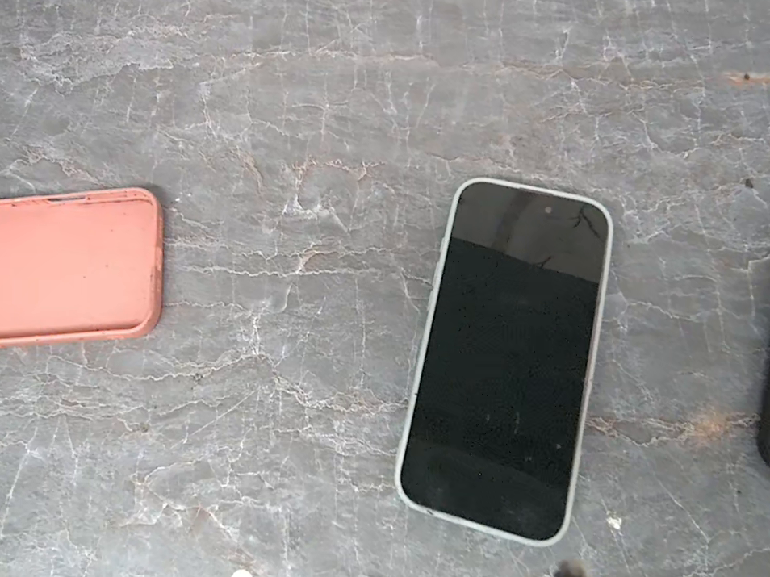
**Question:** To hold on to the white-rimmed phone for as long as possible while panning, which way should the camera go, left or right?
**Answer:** right

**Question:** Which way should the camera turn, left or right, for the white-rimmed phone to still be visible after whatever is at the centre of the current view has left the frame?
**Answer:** right

